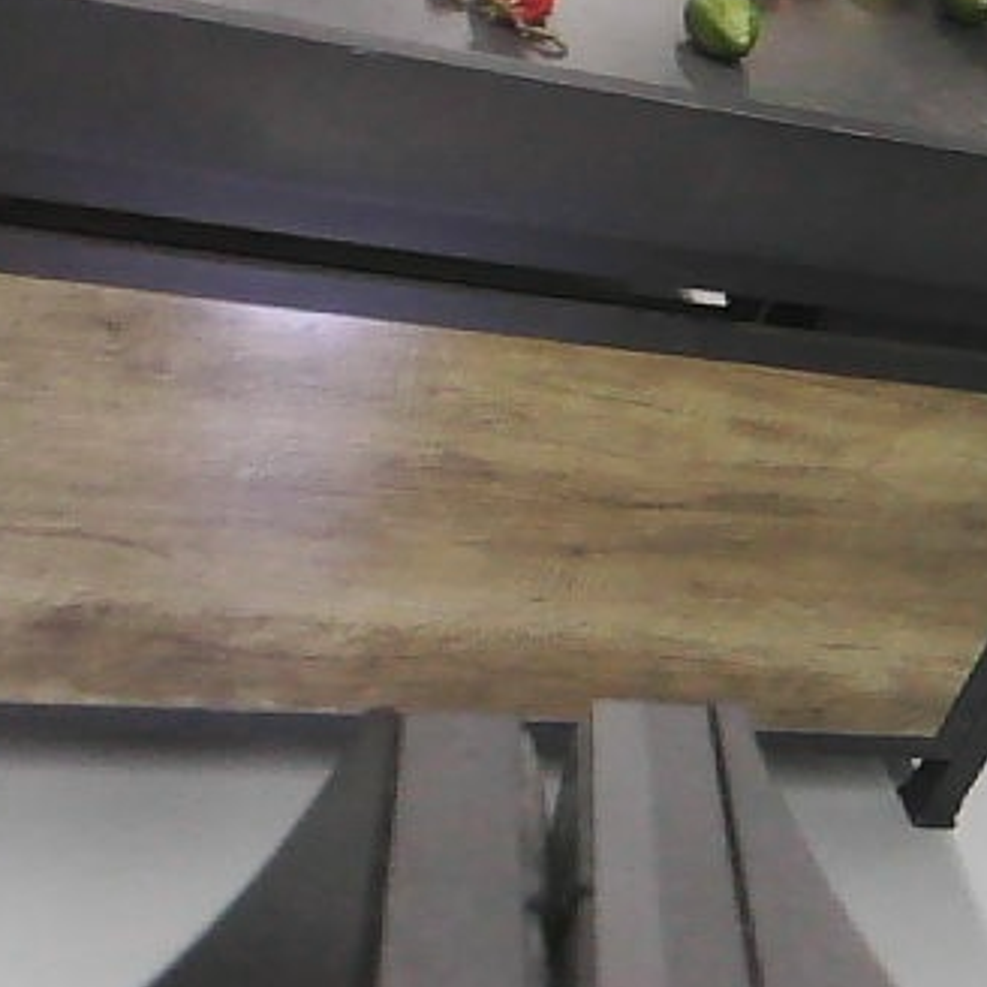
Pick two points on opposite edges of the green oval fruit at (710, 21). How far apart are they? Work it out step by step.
True span ≈ 6.0 cm
Opposite edges: (684, 21), (759, 21)
Span in the image = 759 − 684 = 75 px
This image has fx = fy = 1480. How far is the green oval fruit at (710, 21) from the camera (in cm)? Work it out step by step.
Distance = focal length × true span / span in the image = 1480 × 6.0 / 75 = 118.4 cm
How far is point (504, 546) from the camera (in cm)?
117.3
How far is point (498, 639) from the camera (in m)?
1.235
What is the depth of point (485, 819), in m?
0.104
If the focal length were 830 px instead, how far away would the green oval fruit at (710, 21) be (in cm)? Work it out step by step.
Distance = focal length × true span / span in the image = 830 × 6.0 / 75 = 66.4 cm
